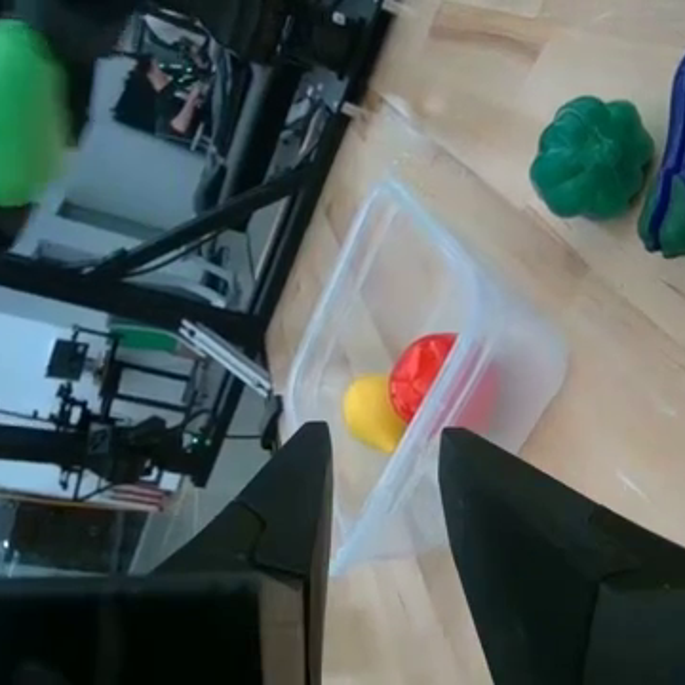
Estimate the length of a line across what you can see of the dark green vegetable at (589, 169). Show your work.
Real size ≈ 4.7 cm
Opposite edges: (573, 217), (612, 101)
Size in the image = √((612 - 573)² + (217 - 101)²) = 122 px
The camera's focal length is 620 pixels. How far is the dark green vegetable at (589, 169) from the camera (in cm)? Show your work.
Distance = focal length · real size / size in the image = 620 · 4.7 / 122 = 23.9 cm
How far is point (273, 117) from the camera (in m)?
1.01
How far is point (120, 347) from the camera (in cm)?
471.3
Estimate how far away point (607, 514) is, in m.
0.07
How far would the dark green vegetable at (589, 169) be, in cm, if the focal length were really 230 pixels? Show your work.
Distance = focal length · real size / size in the image = 230 · 4.7 / 122 = 8.9 cm
